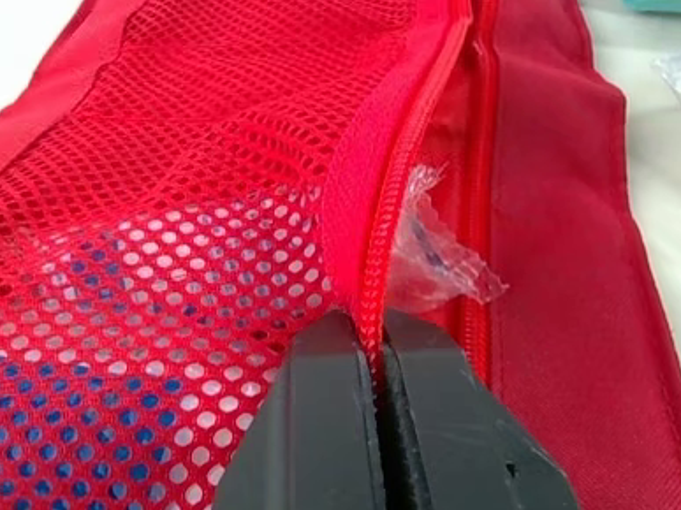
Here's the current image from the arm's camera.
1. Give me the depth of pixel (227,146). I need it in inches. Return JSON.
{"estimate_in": 6.0}
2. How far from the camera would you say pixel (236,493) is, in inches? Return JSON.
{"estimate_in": 2.4}
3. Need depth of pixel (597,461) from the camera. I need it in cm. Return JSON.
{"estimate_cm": 11.6}
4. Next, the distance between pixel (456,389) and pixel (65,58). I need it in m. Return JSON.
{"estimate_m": 0.193}
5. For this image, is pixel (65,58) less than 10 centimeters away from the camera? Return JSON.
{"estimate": false}
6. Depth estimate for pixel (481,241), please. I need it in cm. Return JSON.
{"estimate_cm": 14.6}
